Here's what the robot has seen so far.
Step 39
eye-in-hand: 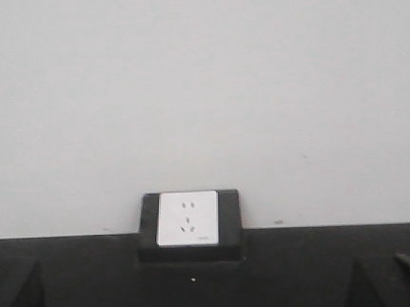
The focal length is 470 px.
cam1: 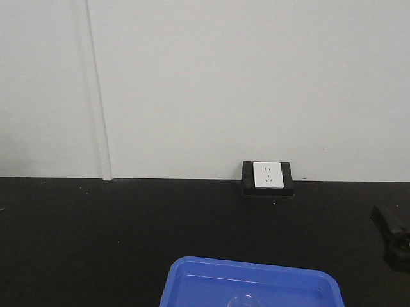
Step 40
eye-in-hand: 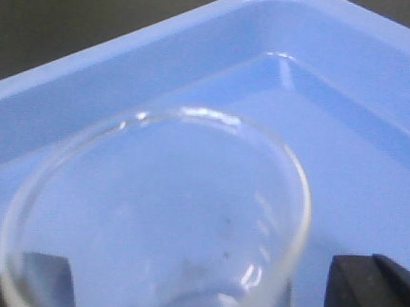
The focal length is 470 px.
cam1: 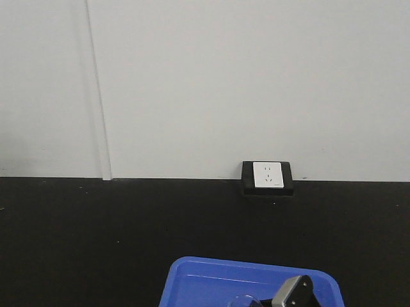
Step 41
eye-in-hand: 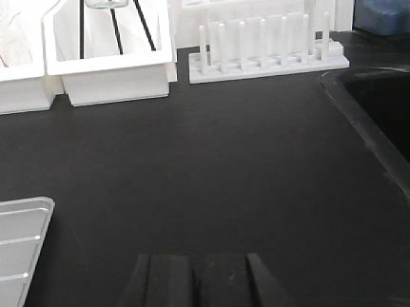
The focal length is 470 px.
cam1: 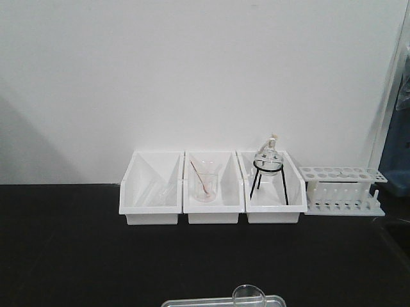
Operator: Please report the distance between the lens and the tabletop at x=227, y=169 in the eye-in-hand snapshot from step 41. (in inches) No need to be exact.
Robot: Its depth is about 18 inches.
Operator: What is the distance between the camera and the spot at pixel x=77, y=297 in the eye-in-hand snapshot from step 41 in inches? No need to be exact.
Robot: Close to 13 inches.
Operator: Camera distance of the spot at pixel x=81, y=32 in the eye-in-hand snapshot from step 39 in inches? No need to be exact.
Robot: 26 inches, roughly.
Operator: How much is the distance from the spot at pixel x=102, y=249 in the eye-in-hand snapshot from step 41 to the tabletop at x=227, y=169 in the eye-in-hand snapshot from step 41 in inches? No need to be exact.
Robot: Around 6 inches.
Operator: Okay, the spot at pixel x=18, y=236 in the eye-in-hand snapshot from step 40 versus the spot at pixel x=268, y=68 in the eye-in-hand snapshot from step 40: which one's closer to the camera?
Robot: It looks like the spot at pixel x=18, y=236 in the eye-in-hand snapshot from step 40 is nearer.
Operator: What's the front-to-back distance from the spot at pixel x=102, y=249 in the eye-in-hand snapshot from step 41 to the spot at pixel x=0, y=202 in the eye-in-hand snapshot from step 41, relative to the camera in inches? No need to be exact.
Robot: Estimated 3 inches.
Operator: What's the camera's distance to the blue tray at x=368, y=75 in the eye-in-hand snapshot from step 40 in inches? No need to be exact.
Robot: Estimated at 8 inches.
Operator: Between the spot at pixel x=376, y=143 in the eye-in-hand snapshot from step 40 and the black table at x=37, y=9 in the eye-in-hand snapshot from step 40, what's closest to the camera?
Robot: The spot at pixel x=376, y=143 in the eye-in-hand snapshot from step 40 is nearer.
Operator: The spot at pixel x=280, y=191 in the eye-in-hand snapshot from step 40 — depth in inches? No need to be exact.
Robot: 7 inches or so.
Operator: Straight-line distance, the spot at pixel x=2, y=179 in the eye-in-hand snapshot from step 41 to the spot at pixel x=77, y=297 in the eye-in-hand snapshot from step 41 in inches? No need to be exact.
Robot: Approximately 8 inches.
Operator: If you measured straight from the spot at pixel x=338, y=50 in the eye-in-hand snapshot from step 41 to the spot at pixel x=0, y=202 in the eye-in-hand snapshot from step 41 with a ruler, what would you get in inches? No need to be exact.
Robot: Somewhere around 19 inches.
